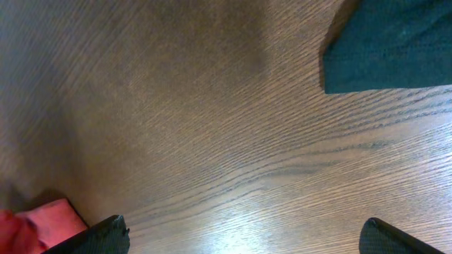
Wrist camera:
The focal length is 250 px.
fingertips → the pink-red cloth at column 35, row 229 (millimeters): 348
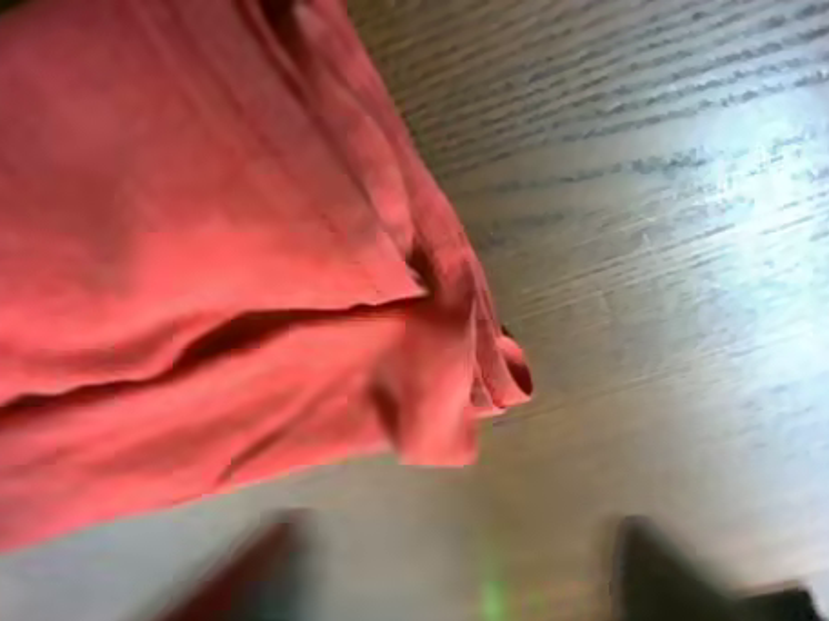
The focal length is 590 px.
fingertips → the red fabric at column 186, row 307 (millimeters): 81
